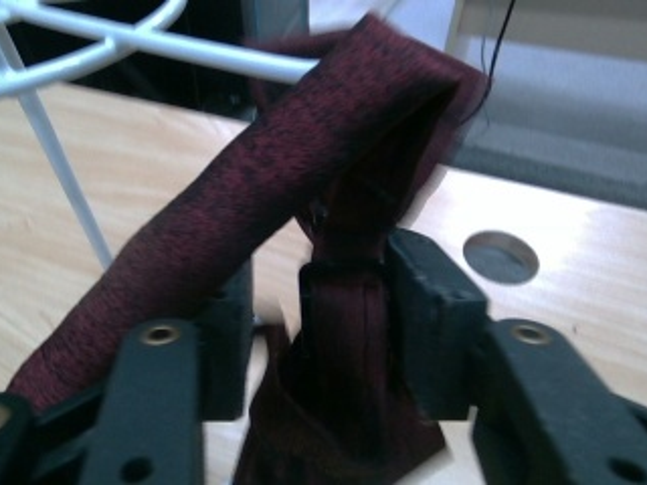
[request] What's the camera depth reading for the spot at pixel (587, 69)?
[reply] roughly 186.4 centimeters
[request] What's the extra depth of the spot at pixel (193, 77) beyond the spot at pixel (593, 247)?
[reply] roughly 121.7 centimeters
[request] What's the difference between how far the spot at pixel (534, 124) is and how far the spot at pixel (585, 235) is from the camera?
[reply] roughly 127.7 centimeters
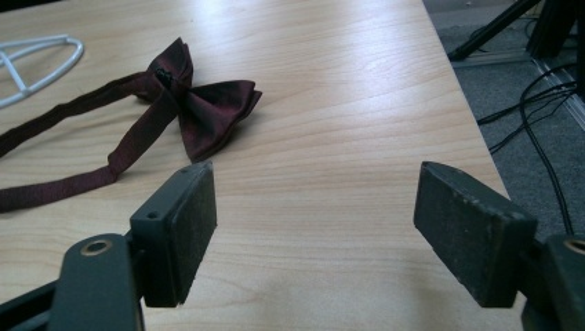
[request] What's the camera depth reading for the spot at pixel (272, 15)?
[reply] roughly 29.2 centimeters
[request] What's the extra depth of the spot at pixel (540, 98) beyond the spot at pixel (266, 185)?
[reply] roughly 86.6 centimeters
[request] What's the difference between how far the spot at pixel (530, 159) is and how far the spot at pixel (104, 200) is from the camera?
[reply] roughly 71.4 centimeters
